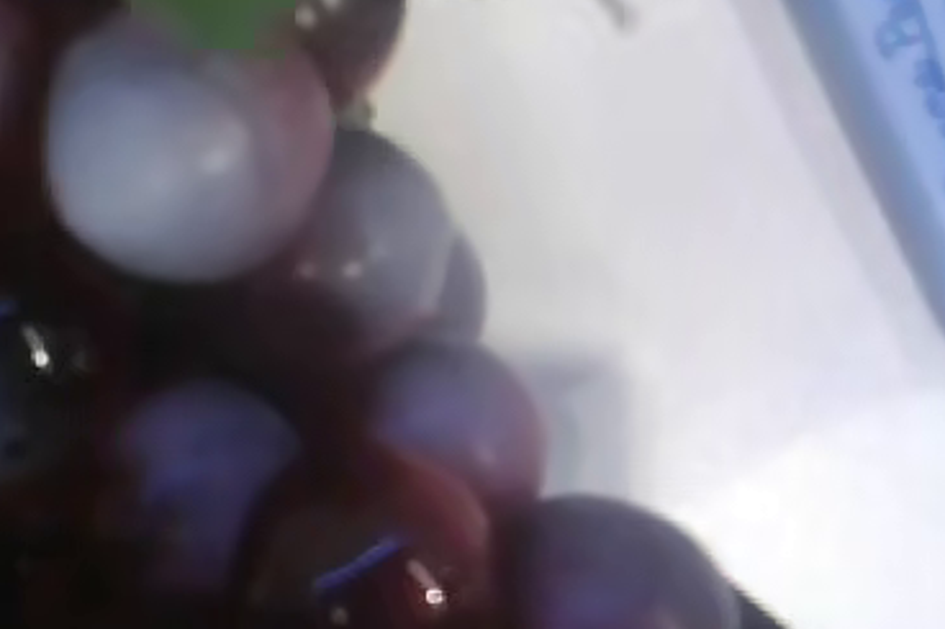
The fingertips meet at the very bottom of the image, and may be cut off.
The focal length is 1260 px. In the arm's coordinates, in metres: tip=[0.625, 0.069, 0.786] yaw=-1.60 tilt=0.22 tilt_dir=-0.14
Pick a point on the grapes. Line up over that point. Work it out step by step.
Grapes: pixel (247, 363)
Where the gripper would land: (319, 627)
Error right in the image ~ -0.006 m
Error up in the image ~ 0.032 m
Image right, in the arm's axes = (cos(yaw), sin(yaw)) = (cos(-1.60), sin(-1.60)) = (-0.029, -1.000)
Image up, in the arm's axes = (-sin(yaw), cos(yaw)) = (1.000, -0.029)
Move = error right * image right + error up * image up = -0.006 * (-0.029, -1.000) + 0.032 * (1.000, -0.029) = (0.032, 0.005) m
New position = tip + move = (0.625, 0.069) + (0.032, 0.005) = (0.657, 0.074) m
Distance to move = sqrt(0.032**2 + 0.005**2) = 0.032 m
Lined up to begin with (within 0.02 m)? 0.032 >= 0.02, so no
